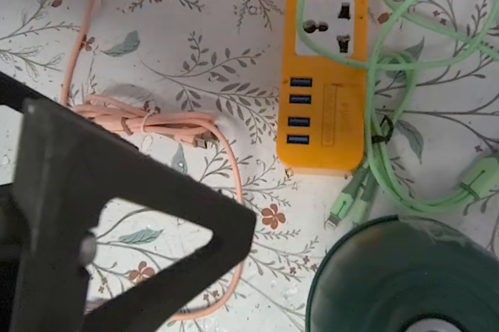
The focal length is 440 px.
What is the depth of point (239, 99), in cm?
29.1
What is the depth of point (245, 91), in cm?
29.2
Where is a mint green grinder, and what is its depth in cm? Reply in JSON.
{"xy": [410, 292], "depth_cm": 15.5}
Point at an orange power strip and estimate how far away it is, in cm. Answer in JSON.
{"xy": [322, 87], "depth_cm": 25.5}
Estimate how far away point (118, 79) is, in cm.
30.4
